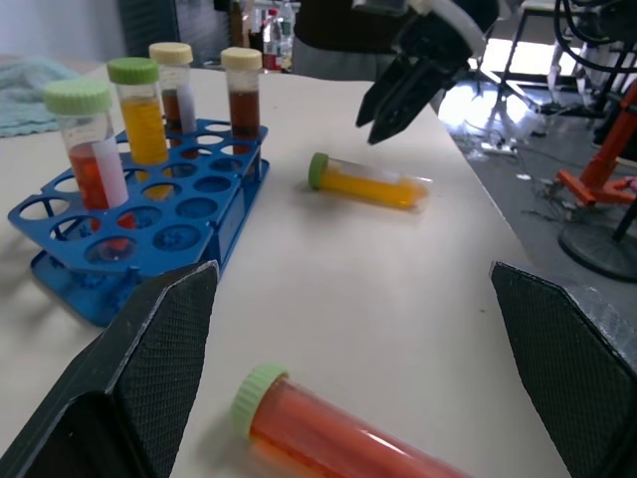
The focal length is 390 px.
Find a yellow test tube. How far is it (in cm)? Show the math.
Position in the image: (394, 189)
Endpoints: (310, 169), (423, 197)
Apparent size = sqrt((423 - 310)^2 + (197 - 169)^2) = 116 px
True size ≈ 11.0 cm
Distance = focal length * true size / apparent size = 390 * 11.0 / 116 = 37.0 cm
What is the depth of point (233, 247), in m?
0.300
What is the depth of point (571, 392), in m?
0.069
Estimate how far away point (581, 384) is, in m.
0.067
